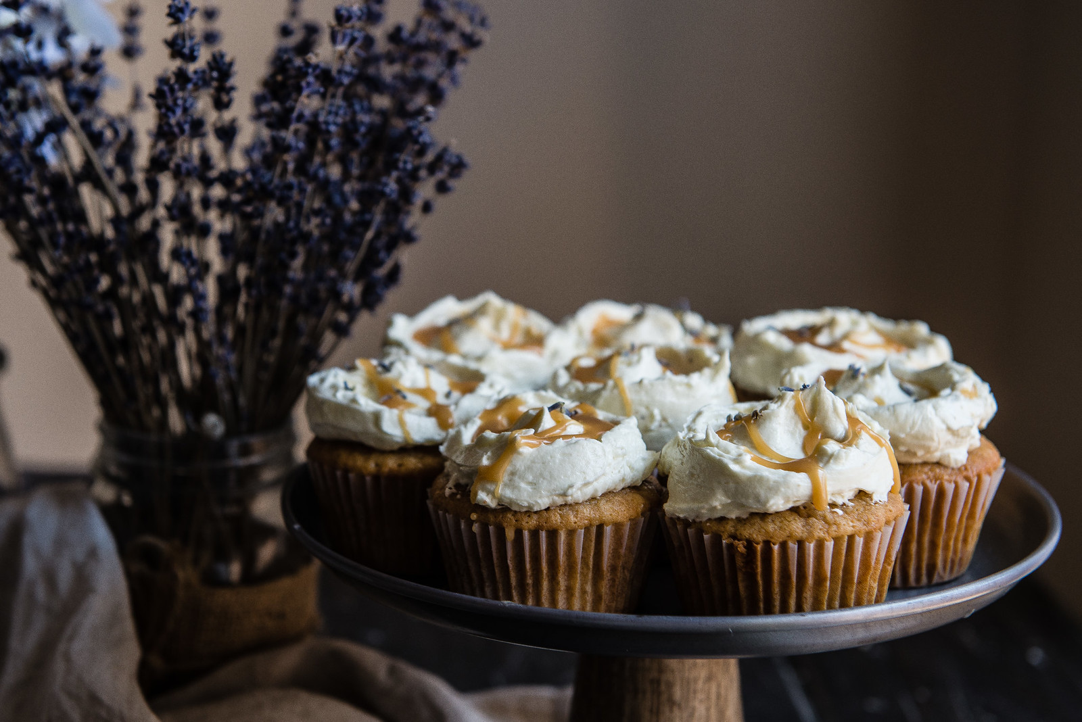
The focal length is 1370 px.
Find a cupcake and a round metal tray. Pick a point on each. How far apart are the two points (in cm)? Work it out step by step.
Cupcake: pixel (782, 507), depth ≈ 43.1 cm
Round metal tray: pixel (715, 637), depth ≈ 40.4 cm
Offset in the image plane ≈ 4.3 cm
Depth offset = 43.1 − 40.4 = 2.7 cm
Total distance = √(offset in the image plane² + depth offset²) = √(4.3² + 2.7²) = 5.1 cm
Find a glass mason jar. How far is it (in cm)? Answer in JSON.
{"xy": [205, 546], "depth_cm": 55.3}
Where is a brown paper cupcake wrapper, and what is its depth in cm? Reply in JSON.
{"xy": [779, 570], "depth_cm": 44.2}
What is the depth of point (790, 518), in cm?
43.9
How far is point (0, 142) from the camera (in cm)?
49.6
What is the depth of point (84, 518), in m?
0.55
